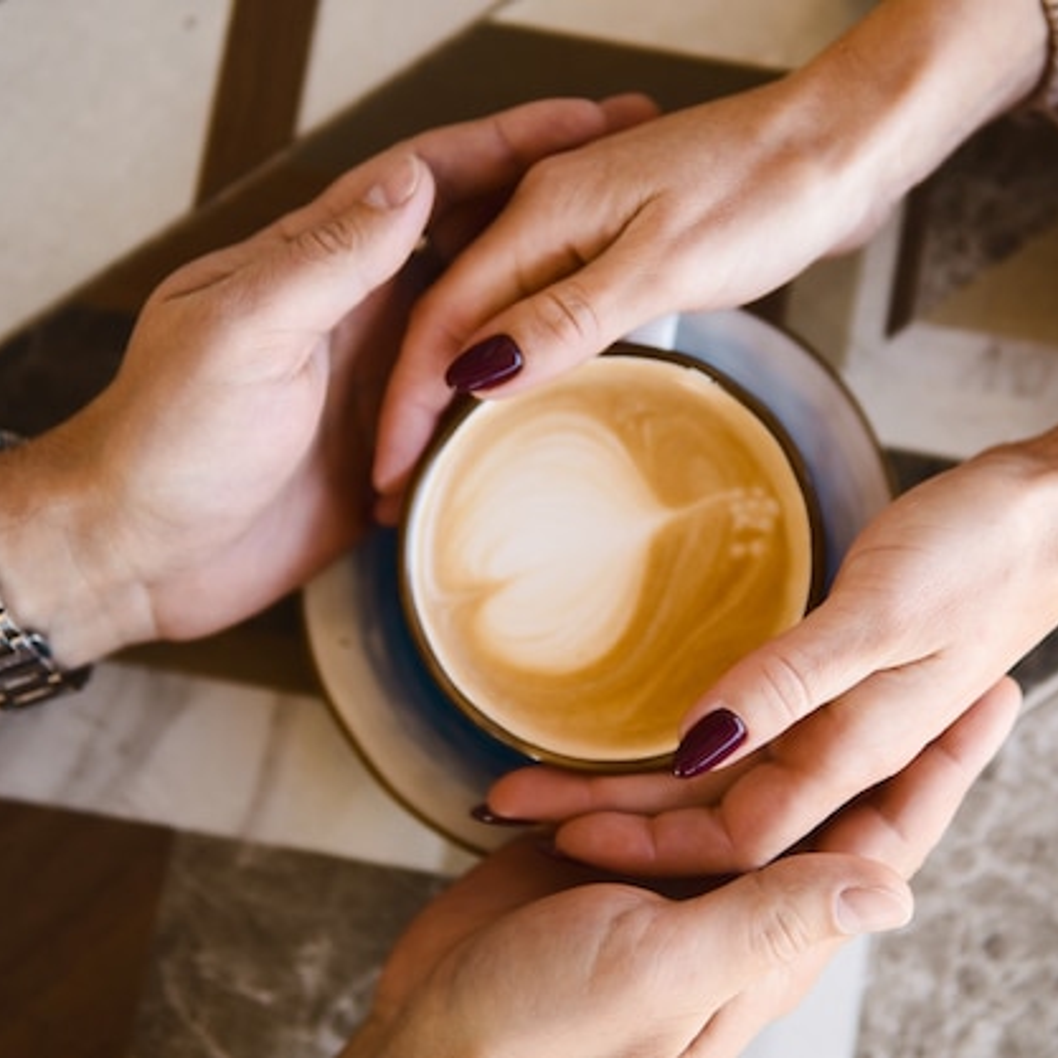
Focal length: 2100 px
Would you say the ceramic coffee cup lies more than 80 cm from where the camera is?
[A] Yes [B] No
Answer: B
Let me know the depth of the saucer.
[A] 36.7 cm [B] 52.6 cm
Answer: B
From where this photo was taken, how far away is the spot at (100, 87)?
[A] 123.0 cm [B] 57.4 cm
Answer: B
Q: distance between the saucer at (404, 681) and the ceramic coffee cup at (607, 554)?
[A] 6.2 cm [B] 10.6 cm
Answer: A
